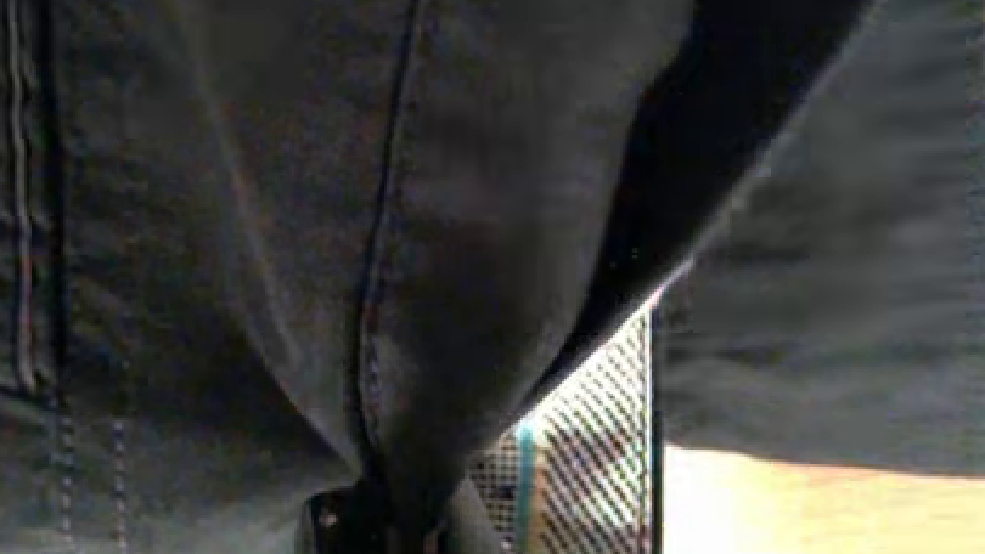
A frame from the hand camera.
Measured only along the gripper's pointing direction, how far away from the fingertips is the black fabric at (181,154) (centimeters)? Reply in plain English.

That'd be 6.2 cm.

